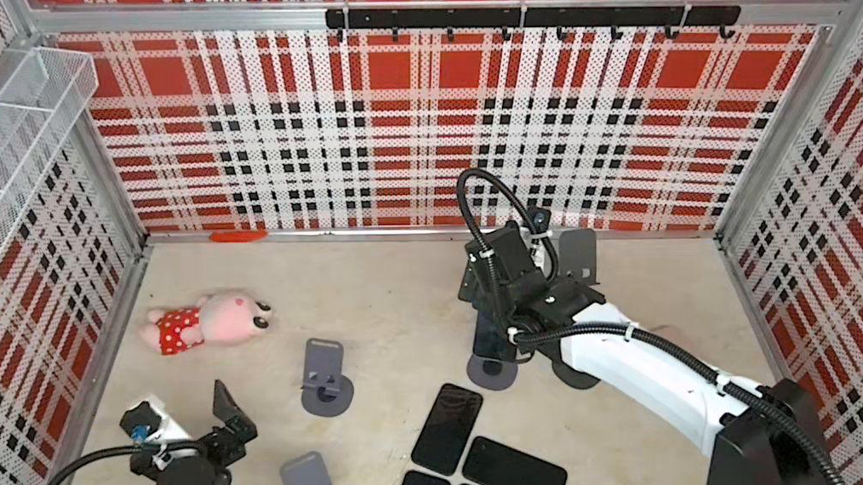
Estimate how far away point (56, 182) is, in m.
1.010
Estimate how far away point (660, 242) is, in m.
1.244
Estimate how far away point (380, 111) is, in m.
1.083
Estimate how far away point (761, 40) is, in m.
0.963
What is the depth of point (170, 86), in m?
1.022
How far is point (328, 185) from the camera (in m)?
1.211
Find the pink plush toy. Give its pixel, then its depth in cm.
(223, 317), 101.6 cm
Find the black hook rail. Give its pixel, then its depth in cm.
(559, 18), 90.0 cm
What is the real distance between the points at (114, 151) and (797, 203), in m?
1.198
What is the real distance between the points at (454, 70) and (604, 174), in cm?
37.9
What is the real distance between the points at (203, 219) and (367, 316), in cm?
41.4
